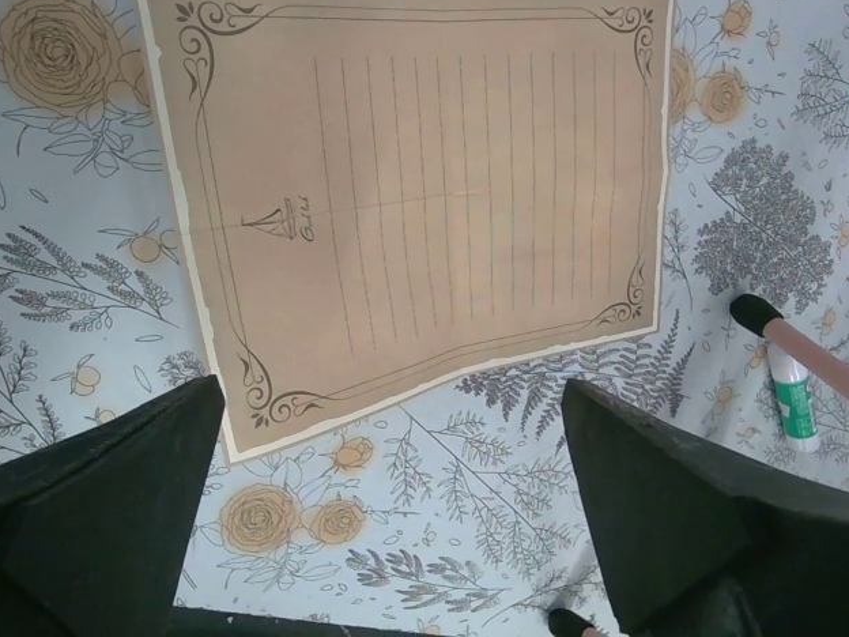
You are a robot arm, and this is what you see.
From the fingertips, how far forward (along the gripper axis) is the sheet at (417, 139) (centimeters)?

about 15.0 centimeters

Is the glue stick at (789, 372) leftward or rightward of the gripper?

right

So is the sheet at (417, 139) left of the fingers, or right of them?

right

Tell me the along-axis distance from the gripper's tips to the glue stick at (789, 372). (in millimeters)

about 127 millimeters

